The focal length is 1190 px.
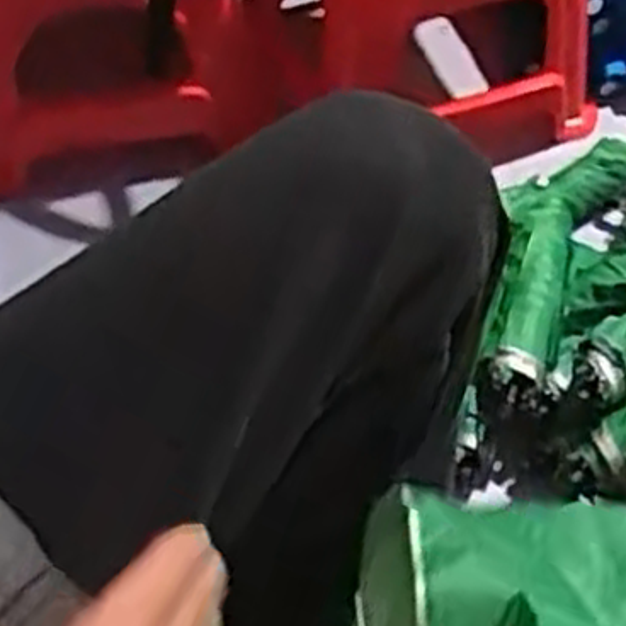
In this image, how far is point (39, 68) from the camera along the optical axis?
3.474 feet

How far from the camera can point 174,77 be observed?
42.91 inches

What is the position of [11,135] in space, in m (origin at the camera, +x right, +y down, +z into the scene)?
(-0.273, -0.163, 1.100)

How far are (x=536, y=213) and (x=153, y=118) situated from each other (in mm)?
367

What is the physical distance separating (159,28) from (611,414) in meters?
0.514

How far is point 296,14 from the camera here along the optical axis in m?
1.299

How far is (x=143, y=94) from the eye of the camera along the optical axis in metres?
1.093

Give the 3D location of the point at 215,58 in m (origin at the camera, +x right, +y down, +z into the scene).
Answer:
(-0.090, -0.233, 1.087)

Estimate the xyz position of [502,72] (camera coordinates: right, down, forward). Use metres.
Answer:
(0.212, -0.269, 1.306)

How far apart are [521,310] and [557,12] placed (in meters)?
0.307

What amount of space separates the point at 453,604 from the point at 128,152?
0.838 m

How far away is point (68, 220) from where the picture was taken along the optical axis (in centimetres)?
115.7

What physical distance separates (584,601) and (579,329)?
0.680 m

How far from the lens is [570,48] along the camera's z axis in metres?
1.132

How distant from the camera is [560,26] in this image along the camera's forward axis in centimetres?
112.1

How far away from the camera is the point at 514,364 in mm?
941

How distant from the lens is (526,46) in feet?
4.121
